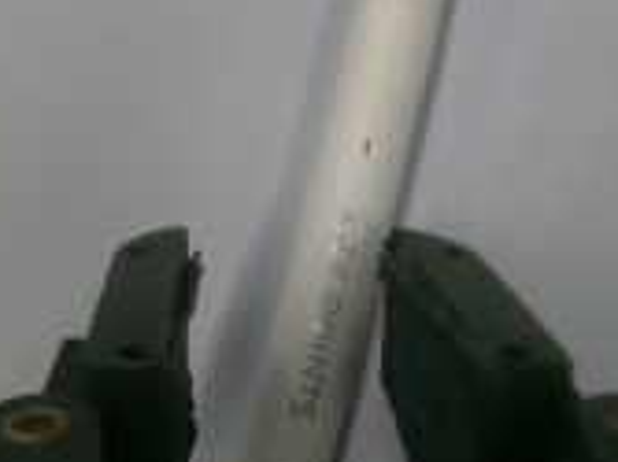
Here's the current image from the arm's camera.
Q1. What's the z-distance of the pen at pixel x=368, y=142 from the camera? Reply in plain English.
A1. The pen at pixel x=368, y=142 lies at roughly 11.4 cm from the camera.

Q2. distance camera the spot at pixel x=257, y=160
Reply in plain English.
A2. In this image, the depth of the spot at pixel x=257, y=160 is roughly 12.7 cm.

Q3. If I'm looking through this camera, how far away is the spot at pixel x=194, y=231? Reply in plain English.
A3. From the viewpoint of this photo, the spot at pixel x=194, y=231 is 12.6 cm away.

